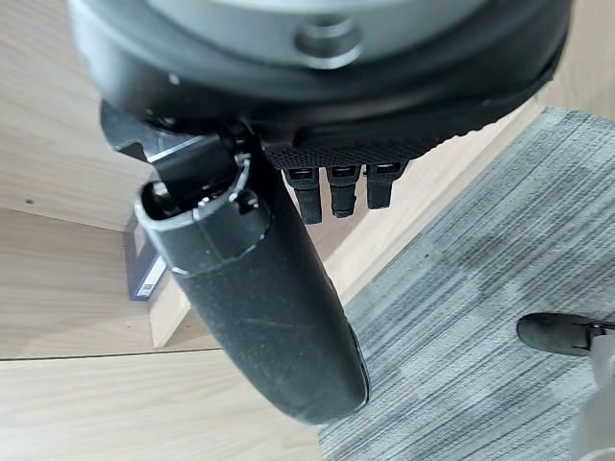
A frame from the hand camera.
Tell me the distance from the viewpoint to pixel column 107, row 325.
Approximately 0.545 meters.

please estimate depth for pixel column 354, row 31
Approximately 0.040 meters.

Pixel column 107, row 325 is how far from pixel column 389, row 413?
Approximately 0.622 meters.

